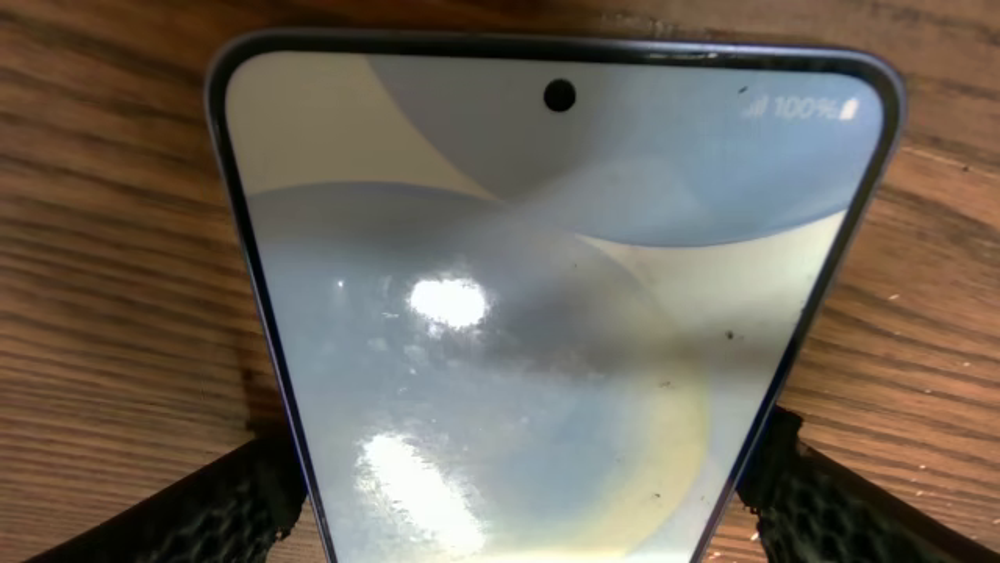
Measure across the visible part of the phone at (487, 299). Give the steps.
Real size ≈ 7.6 cm
Endpoints: (257, 294), (817, 307)
Size in the image = √((817 - 257)² + (307 - 294)²) = 560 px
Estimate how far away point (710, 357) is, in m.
0.07
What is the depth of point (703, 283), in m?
0.07
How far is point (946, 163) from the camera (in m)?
0.07
